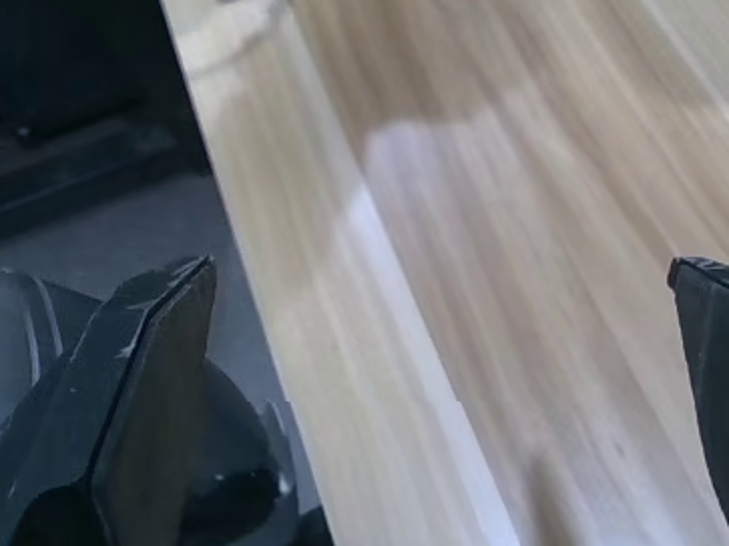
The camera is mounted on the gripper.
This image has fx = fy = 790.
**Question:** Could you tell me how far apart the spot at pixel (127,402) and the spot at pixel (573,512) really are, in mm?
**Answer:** 186 mm

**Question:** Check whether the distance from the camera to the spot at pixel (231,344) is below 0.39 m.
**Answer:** no

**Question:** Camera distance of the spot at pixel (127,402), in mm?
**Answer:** 92 mm

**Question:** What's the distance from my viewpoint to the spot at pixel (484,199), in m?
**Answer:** 0.295 m

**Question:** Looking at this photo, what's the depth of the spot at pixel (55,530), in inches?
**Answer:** 3.2 in

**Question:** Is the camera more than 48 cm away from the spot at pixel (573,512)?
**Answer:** no

